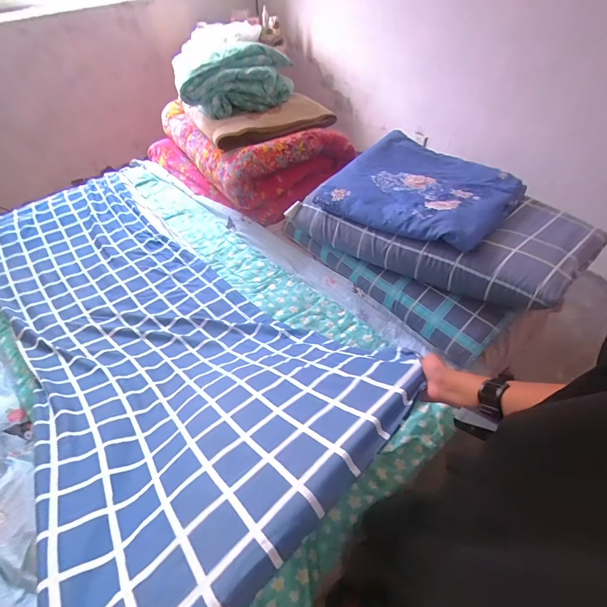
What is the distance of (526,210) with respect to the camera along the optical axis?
1091 mm

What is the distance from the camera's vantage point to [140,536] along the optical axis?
0.483 meters

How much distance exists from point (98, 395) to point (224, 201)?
98.2 centimetres

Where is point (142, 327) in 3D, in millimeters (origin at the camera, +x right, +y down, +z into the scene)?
(-511, 77, 1090)

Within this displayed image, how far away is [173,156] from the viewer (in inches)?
66.07

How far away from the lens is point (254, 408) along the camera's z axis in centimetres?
66.8

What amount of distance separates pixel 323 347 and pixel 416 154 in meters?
0.834

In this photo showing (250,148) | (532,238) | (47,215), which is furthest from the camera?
(47,215)

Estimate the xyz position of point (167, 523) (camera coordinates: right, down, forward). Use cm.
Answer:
(-19.2, 31.2, 48.7)

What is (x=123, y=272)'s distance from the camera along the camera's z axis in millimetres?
1276

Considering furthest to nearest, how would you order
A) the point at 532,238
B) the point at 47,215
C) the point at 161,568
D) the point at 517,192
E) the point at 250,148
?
the point at 47,215, the point at 250,148, the point at 517,192, the point at 532,238, the point at 161,568

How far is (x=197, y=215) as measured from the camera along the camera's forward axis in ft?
4.884

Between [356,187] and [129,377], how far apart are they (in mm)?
881

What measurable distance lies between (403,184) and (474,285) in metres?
0.427

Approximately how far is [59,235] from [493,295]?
1.608m

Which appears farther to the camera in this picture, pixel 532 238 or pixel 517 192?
pixel 517 192

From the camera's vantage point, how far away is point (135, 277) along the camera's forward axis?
126.3cm

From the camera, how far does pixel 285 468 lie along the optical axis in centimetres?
51.6

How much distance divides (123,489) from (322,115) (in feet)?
4.602

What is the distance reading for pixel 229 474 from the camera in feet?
1.754

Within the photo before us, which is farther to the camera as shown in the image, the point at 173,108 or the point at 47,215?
the point at 173,108

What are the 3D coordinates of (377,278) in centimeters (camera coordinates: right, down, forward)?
(25.3, -8.6, 116.9)
